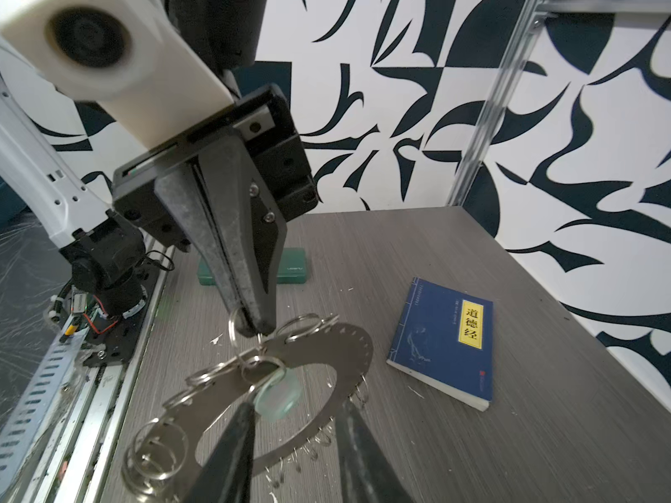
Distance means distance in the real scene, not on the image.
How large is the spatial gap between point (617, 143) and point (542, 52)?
234 millimetres

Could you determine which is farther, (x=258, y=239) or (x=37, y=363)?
(x=37, y=363)

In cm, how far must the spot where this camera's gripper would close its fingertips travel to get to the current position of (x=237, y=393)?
3.8

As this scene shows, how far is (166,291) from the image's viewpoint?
458mm

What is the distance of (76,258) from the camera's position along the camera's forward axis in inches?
12.51

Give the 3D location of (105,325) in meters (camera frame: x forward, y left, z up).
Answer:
(0.375, 0.342, -0.102)

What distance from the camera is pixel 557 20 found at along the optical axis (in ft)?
1.945

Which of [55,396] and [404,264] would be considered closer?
[55,396]

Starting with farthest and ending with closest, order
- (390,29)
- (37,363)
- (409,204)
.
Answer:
(409,204) > (390,29) > (37,363)

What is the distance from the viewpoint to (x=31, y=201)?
28.6cm

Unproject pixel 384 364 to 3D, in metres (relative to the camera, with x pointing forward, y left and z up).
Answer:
(0.419, -0.067, -0.154)

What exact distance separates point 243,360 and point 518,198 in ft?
2.399

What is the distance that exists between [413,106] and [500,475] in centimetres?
64.4

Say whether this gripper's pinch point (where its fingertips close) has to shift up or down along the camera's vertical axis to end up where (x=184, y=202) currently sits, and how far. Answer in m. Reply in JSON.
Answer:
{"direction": "up", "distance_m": 0.072}

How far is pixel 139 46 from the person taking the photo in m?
0.082

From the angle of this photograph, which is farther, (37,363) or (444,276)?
(444,276)

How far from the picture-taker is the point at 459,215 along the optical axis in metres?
0.770

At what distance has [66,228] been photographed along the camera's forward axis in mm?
301

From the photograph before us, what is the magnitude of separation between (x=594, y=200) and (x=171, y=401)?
685 millimetres

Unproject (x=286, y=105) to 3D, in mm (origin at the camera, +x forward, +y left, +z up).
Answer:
(142, 26, 70)

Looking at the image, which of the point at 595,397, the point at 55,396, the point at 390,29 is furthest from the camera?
the point at 390,29

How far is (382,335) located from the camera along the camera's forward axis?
457 mm

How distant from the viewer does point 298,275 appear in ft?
1.648

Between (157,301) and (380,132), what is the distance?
590mm

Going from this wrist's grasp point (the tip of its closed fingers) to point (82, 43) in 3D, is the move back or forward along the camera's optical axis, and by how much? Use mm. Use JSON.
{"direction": "back", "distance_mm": 18}

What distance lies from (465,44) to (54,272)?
2.962 ft

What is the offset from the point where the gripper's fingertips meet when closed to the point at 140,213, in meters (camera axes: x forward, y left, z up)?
(0.041, 0.087, 0.070)
